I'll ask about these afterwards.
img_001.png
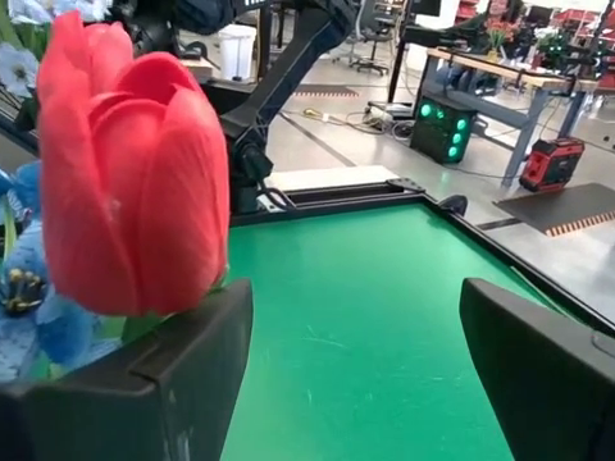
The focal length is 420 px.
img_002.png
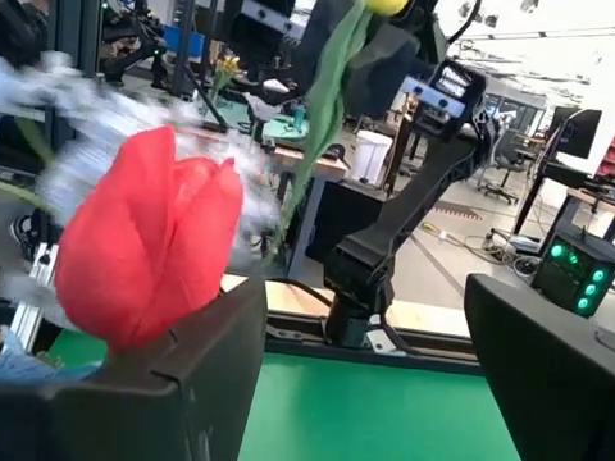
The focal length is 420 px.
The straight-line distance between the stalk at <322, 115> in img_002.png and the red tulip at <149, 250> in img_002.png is 159 millimeters.
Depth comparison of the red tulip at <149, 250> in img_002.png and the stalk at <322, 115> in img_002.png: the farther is the stalk.
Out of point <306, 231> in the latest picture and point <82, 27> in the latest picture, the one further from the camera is point <306, 231> in the latest picture.
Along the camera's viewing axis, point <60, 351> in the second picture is 483 millimeters out.
